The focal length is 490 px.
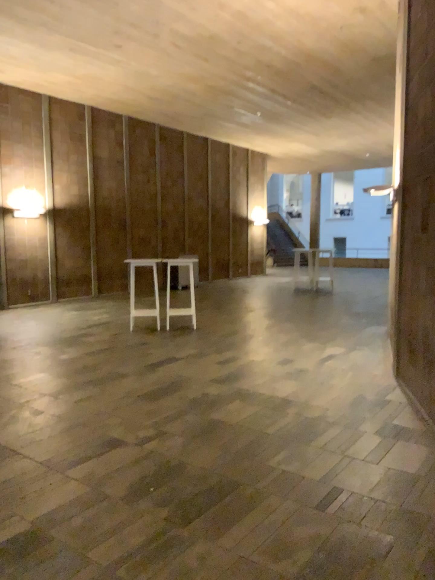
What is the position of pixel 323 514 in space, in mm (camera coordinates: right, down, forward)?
(593, 1269, 2727)

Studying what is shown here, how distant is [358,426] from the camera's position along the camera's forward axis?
12.9 ft

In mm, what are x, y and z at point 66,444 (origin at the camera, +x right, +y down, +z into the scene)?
(-1144, 1167, 3639)

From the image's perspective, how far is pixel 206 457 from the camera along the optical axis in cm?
341

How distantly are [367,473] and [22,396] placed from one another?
3244 mm

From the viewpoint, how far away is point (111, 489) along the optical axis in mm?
2994

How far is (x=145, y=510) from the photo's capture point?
2777 mm

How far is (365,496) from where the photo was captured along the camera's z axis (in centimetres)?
291

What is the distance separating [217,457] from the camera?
11.2 ft

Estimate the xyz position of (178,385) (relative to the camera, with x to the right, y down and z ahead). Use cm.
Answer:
(-40, 99, 498)

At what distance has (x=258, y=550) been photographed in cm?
242

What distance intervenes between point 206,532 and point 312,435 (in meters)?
1.45

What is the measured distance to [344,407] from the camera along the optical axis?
4320 mm

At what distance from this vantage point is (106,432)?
3.83 metres
